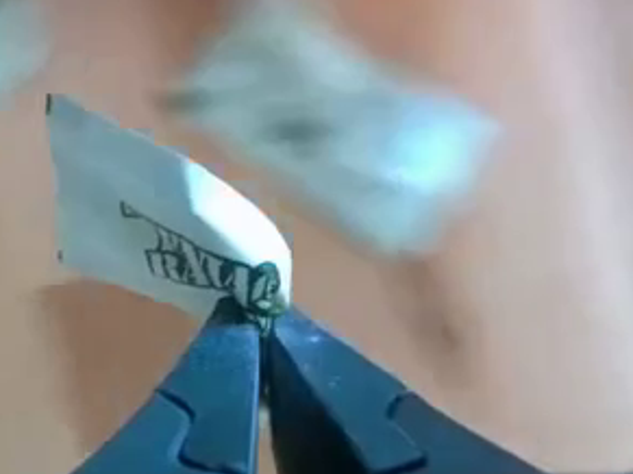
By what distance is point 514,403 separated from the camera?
0.17 meters

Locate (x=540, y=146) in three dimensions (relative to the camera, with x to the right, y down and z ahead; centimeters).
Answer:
(4.8, -2.0, 16.3)

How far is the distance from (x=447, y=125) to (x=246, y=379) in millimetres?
93

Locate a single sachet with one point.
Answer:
(242,285)

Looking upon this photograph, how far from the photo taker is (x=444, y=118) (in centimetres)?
15.6

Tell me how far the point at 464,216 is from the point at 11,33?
0.333 feet

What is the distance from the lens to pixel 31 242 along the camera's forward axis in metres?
0.13

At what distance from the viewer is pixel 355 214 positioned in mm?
152

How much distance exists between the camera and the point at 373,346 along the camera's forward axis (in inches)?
6.12

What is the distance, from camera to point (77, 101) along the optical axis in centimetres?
13.5

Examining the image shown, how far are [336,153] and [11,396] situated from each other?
83 mm

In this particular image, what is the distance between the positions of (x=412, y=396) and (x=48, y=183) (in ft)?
0.29

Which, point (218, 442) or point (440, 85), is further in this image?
point (440, 85)

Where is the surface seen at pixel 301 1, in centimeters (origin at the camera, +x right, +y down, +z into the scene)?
(-0.3, -4.9, 14.6)

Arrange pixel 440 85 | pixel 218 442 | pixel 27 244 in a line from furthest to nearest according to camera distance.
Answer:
1. pixel 440 85
2. pixel 27 244
3. pixel 218 442

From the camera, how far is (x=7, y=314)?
0.439 ft

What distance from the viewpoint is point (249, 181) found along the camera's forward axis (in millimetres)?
146

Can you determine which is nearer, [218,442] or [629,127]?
[218,442]
